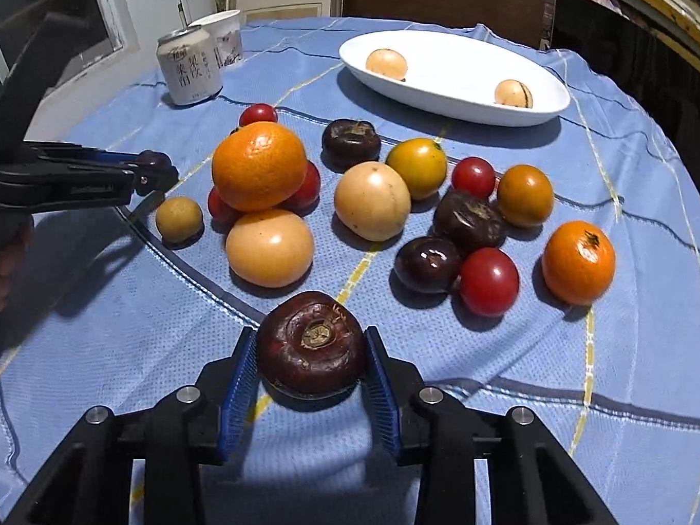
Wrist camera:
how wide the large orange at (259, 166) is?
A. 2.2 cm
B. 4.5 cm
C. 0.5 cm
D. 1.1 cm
B. 4.5 cm
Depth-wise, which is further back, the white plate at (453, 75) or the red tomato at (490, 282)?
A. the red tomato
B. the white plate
B. the white plate
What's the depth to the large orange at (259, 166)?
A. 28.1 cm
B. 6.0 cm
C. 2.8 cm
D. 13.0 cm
D. 13.0 cm
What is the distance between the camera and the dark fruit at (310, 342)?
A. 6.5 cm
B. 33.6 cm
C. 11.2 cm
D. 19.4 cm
C. 11.2 cm
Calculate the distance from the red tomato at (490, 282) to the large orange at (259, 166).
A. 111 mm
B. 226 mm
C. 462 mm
A. 111 mm
